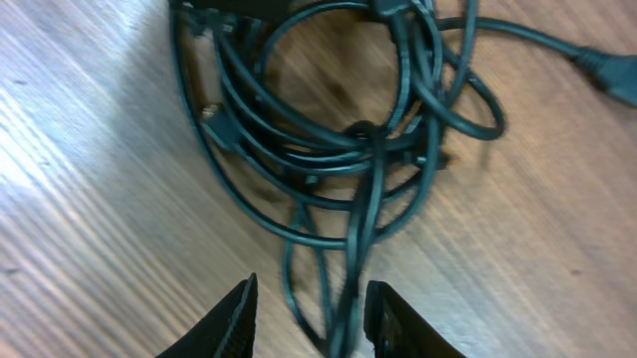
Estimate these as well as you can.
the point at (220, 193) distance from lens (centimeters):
17.3
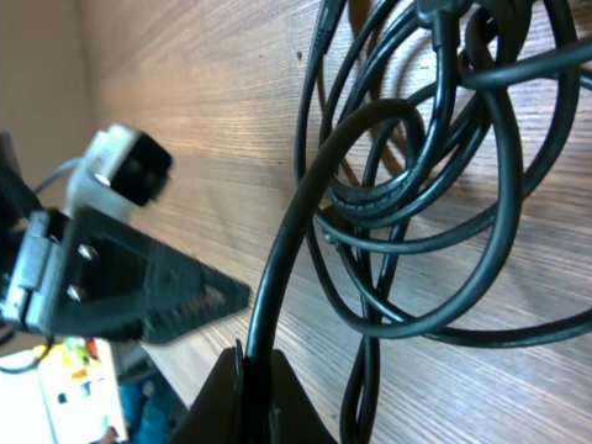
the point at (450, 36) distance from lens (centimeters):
11.6
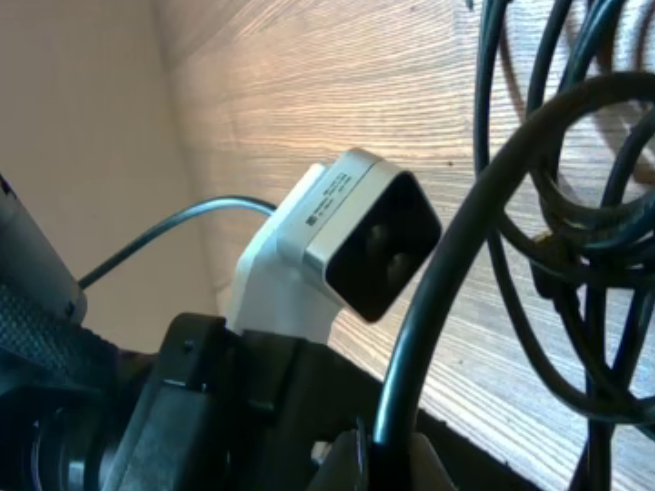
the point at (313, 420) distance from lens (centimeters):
13.9
